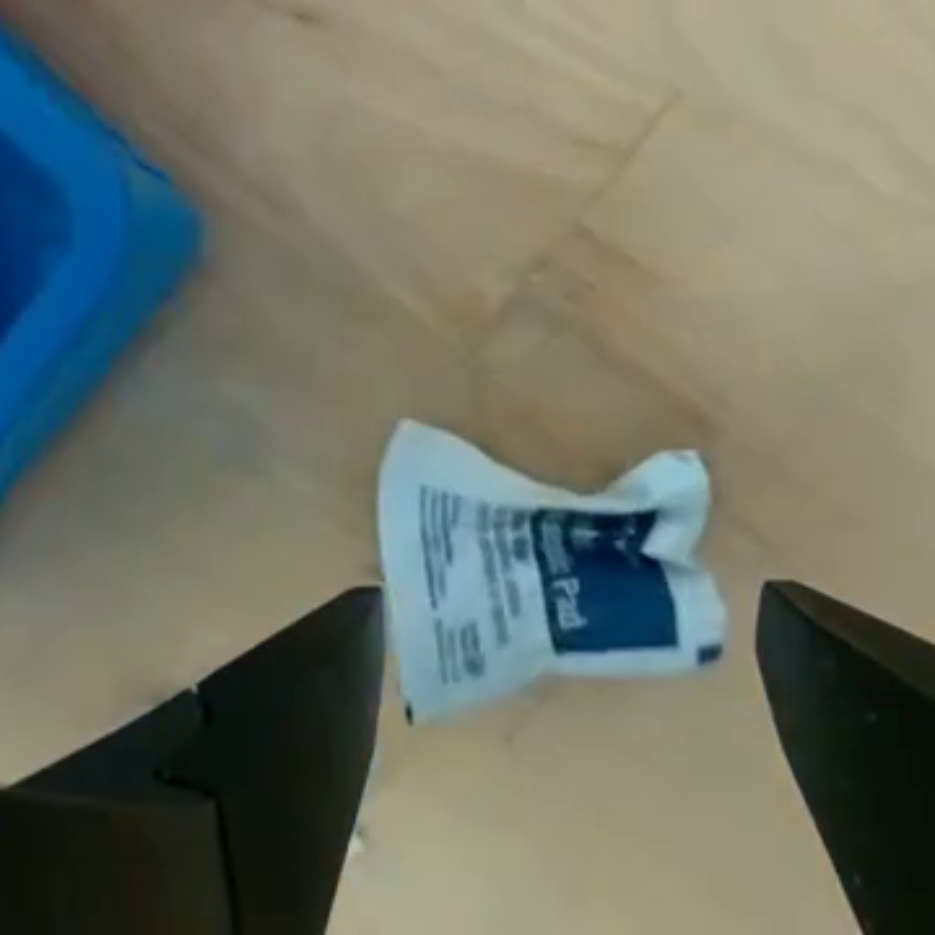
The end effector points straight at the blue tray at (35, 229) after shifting 7.7 centimetres to the left and 4.6 centimetres up.
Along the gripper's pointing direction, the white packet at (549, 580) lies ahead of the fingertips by 1.6 centimetres.
